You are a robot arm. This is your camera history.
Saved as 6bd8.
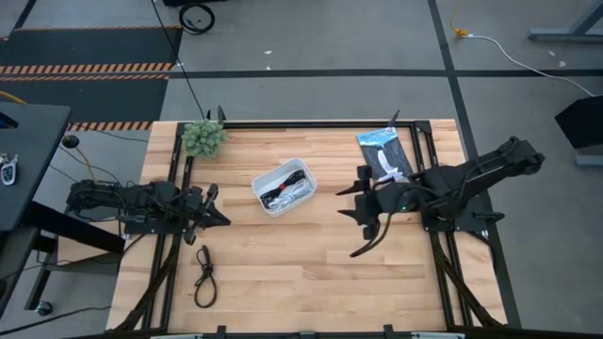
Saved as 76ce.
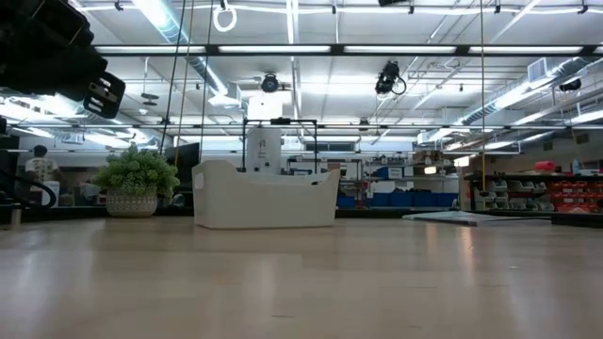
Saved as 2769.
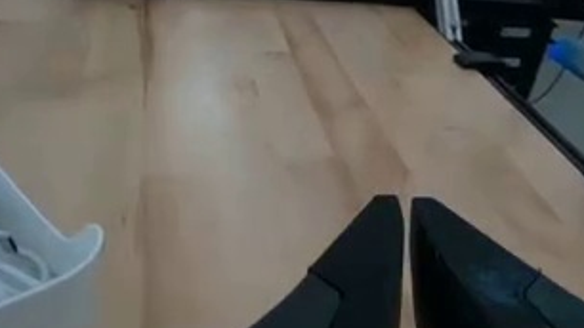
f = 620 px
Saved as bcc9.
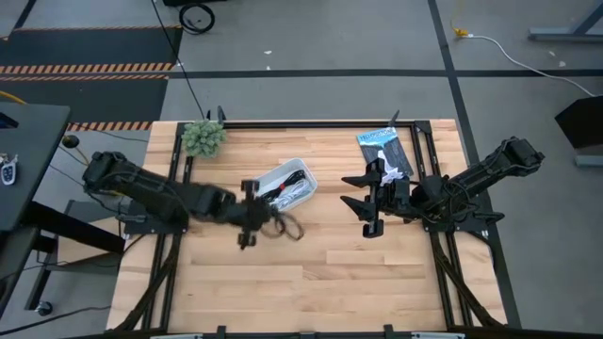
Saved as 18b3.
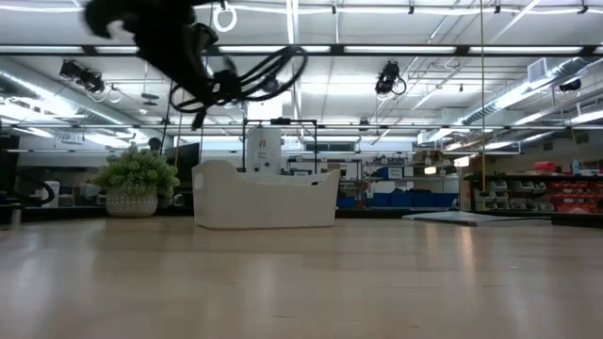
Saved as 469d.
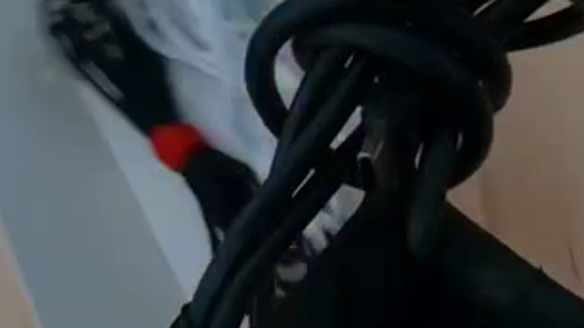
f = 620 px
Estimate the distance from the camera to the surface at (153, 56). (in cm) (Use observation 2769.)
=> 57.7 centimeters
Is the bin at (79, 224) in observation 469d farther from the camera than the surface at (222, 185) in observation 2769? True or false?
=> false
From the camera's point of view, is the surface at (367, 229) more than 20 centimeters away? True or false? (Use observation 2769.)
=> false
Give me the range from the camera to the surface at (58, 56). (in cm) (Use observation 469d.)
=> 29.3 centimeters
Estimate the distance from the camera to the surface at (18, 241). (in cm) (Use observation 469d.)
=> 26.4 centimeters
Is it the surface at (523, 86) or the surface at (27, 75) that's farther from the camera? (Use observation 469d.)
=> the surface at (27, 75)
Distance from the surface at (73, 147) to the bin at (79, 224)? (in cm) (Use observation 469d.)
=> 3.5 centimeters
